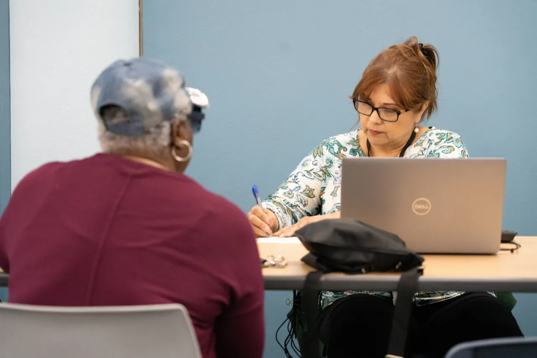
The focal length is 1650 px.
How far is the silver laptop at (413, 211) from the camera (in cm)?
360.6
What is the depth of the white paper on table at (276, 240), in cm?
388.3
